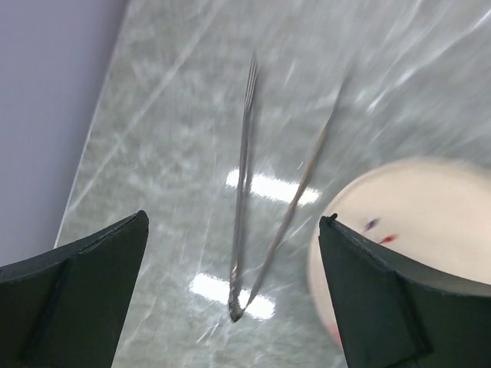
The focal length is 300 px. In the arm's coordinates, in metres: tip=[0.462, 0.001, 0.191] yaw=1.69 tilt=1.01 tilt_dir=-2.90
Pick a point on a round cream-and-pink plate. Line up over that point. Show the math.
Round cream-and-pink plate: at (425, 208)
Spot straight below the gripper: (270, 221)
Gap right in the image: about 0.150 m
Gap up in the image: about 0.014 m
Image right, in the arm's axes = (cos(yaw), sin(yaw)) = (cos(1.69), sin(1.69)) = (-0.119, 0.993)
Image up, in the arm's axes = (-sin(yaw), cos(yaw)) = (-0.993, -0.119)
Move = gap right * image right + gap up * image up = 0.150 * (-0.119, 0.993) + 0.014 * (-0.993, -0.119) = (-0.032, 0.147) m
New position = tip + move = (0.462, 0.001) + (-0.032, 0.147) = (0.430, 0.148) m
Distance to move = sqrt((-0.032)^2 + 0.147^2) = 0.150 m
Lined up to begin with (within 0.02 m)? 0.150 >= 0.02, so no
